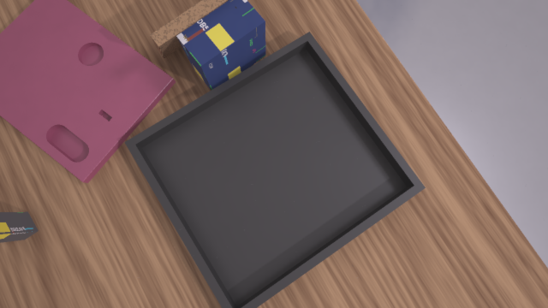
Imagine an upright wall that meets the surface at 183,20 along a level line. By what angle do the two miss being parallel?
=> about 65°
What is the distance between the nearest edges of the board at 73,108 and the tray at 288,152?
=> about 11 millimetres
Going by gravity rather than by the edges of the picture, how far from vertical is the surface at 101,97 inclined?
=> about 90°
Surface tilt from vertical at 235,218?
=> about 90°
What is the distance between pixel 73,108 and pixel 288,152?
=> about 226 millimetres
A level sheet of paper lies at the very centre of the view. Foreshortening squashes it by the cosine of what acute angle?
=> about 11°
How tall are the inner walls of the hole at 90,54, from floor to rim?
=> about 7 millimetres
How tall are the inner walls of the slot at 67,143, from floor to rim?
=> about 9 millimetres
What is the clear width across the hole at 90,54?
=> about 27 millimetres
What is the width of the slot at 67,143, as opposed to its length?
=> about 22 millimetres
